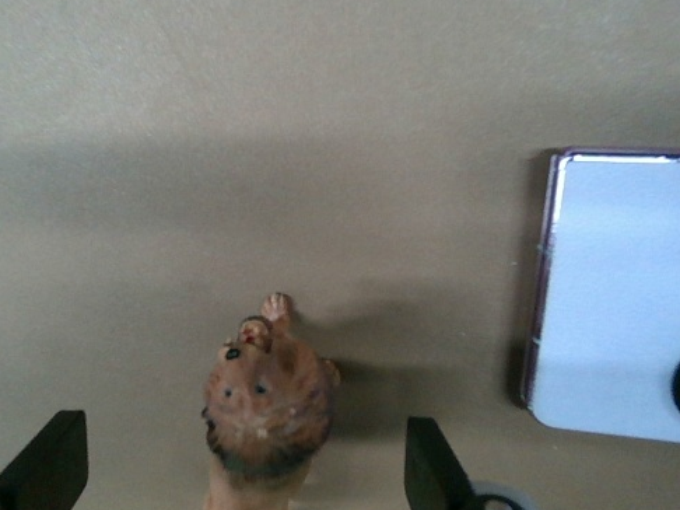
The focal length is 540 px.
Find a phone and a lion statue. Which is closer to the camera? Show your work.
Phone: at (627, 293), depth ≈ 14.7 cm
Lion statue: at (256, 440), depth ≈ 12.1 cm
Depths: 12.1 < 14.7
Closer to the camera: lion statue
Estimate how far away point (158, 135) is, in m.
0.182
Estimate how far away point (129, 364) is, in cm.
21.0
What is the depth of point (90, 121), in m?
0.186
